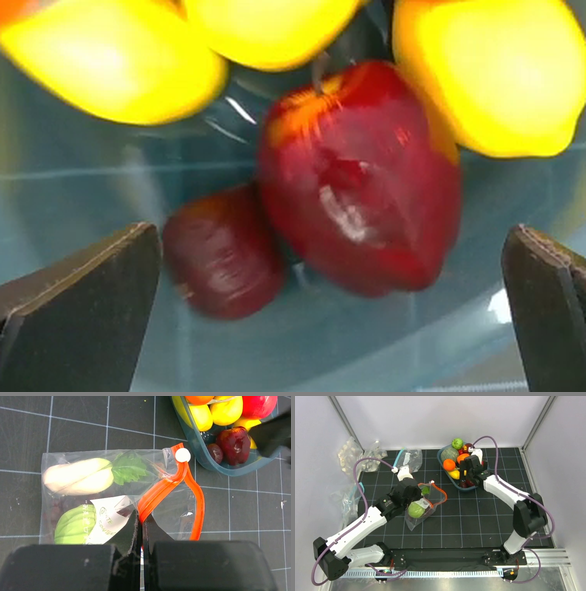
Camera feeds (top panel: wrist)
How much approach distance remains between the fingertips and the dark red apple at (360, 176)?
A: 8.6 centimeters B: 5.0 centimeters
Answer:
B
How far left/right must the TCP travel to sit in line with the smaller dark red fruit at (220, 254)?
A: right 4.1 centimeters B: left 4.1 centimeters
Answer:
B
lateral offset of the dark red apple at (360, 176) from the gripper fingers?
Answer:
Right 1.0 centimeters
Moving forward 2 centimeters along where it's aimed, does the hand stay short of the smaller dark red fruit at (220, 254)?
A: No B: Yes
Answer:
B
